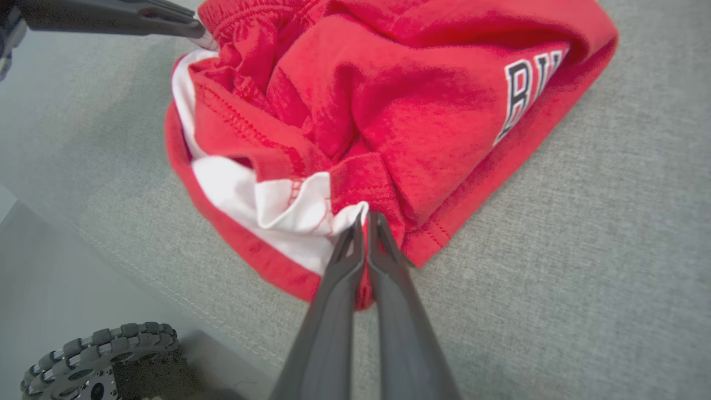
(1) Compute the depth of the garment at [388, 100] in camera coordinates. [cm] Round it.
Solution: 10 cm
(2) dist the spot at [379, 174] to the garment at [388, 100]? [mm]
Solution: 26 mm
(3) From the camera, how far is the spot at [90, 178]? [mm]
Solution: 234 mm
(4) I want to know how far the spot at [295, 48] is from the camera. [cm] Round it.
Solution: 12 cm
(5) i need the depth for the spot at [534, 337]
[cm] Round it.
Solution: 10 cm
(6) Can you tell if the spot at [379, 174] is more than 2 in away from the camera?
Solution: yes
